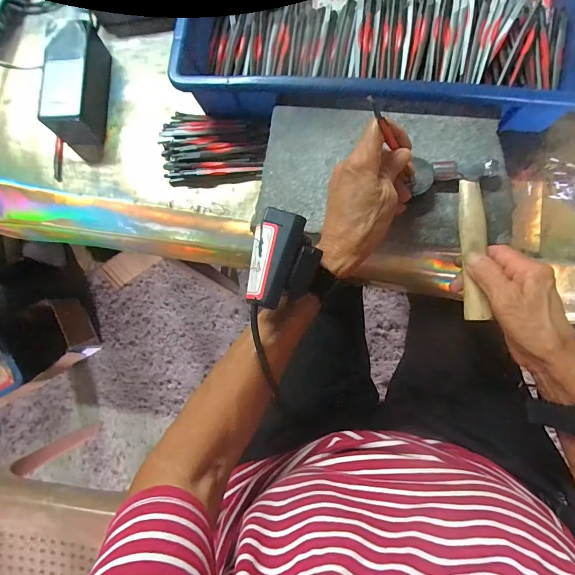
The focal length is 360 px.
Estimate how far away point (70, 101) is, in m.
0.40
